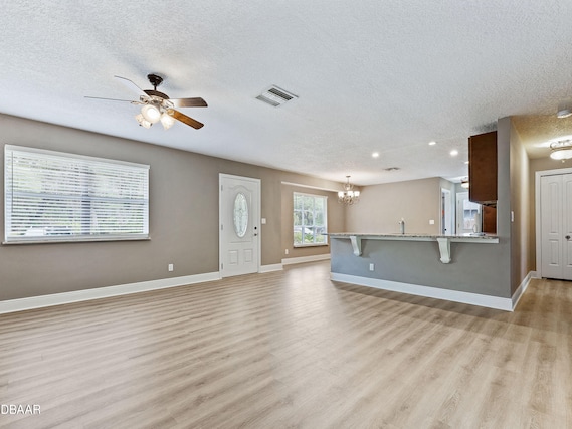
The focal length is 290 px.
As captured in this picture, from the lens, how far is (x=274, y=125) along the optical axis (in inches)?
164

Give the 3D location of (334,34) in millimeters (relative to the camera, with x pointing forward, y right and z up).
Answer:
(2217, 363, 1361)

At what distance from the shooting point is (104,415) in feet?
5.60

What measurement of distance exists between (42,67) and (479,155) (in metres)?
5.24

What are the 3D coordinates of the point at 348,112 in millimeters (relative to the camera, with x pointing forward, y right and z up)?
(3742, 791, 1308)

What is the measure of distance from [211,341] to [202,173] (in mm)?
3760

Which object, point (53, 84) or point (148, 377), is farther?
point (53, 84)

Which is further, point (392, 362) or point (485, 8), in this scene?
point (392, 362)

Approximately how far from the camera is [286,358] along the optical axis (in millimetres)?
2456

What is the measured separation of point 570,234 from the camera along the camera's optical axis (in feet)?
18.5

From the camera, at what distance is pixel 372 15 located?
6.63 ft

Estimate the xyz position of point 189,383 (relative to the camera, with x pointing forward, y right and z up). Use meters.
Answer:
(2.06, -0.69, -1.20)

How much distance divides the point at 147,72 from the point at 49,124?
2444 millimetres

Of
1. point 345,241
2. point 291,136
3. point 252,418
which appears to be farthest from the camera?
point 345,241

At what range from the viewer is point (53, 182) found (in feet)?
13.4

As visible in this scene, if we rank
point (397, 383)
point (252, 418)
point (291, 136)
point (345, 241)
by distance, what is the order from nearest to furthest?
1. point (252, 418)
2. point (397, 383)
3. point (291, 136)
4. point (345, 241)

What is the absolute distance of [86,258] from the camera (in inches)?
171

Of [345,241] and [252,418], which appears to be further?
[345,241]

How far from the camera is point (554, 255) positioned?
582 centimetres

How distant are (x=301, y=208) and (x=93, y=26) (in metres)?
7.23

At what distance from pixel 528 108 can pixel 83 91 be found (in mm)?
5148

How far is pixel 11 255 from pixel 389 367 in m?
4.67

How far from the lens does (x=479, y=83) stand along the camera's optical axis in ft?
9.89
